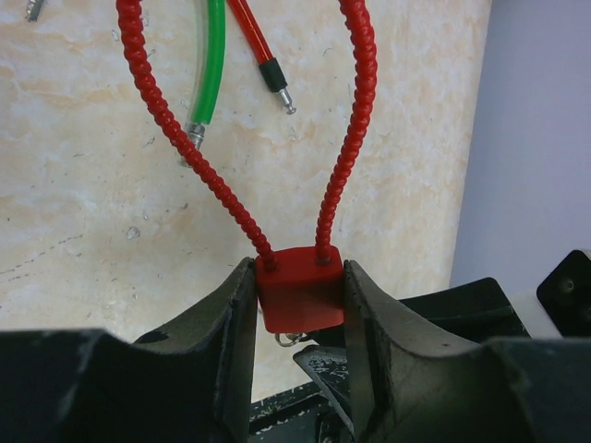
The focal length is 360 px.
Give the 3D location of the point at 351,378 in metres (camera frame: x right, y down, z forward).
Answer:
(0.016, 0.050, 0.115)

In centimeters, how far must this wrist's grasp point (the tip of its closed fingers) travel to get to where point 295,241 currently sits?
22.2

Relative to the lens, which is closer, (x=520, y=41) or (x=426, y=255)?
(x=426, y=255)

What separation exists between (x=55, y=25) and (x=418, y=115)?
44.1cm

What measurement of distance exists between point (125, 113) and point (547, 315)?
0.290m

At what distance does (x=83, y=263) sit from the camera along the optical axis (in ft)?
0.764

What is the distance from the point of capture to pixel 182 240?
28.1 centimetres

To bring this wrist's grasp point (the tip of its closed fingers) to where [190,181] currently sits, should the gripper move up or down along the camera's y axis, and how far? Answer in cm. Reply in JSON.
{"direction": "up", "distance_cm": 5.1}

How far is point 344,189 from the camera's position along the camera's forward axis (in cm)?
41.7

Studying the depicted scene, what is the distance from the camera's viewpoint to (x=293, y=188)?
1.175ft

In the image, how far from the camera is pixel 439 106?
558mm

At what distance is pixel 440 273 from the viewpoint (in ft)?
2.117

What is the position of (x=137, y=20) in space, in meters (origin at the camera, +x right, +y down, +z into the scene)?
(-0.043, -0.053, 0.093)

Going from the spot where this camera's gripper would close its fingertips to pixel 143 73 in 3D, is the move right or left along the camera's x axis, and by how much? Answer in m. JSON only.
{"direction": "left", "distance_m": 0.045}

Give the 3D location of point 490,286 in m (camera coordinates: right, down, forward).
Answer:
(0.108, 0.037, 0.203)

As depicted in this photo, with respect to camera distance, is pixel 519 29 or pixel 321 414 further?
pixel 519 29

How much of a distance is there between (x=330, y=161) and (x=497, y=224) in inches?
17.30

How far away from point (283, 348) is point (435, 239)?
0.353 metres

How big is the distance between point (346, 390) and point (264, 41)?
0.880 feet

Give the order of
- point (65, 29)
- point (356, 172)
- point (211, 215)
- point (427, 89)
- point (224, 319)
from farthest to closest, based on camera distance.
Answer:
point (427, 89), point (356, 172), point (211, 215), point (65, 29), point (224, 319)

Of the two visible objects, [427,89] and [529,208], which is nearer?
[427,89]

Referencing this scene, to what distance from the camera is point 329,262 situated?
13.6 centimetres

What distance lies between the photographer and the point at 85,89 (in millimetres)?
221

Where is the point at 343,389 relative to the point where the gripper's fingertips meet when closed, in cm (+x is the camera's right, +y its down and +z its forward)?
(2.0, 6.1, 2.2)

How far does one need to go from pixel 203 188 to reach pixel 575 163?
2.040 feet

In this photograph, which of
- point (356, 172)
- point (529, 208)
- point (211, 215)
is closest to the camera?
point (211, 215)

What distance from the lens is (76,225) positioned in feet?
0.744
